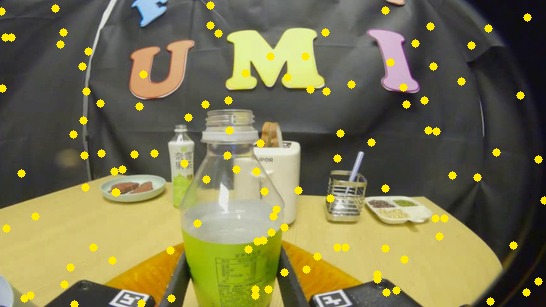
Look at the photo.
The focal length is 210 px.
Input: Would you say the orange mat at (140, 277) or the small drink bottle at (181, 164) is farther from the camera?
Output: small drink bottle
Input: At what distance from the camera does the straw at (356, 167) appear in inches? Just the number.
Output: 18.9
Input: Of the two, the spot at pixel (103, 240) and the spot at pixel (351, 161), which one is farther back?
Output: spot at pixel (351, 161)
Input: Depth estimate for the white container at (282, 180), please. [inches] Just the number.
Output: 14.3
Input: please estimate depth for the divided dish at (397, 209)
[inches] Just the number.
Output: 17.1
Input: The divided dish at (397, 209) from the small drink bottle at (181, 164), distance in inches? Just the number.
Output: 21.0
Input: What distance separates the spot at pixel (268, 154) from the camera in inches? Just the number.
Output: 13.8
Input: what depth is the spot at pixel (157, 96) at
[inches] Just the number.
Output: 26.9
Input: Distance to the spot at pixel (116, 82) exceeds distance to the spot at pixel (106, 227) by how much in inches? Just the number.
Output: 16.1
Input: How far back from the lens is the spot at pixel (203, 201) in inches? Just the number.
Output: 3.9
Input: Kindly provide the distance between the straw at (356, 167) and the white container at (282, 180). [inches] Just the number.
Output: 8.8
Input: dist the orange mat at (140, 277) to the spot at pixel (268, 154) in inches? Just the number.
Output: 11.6
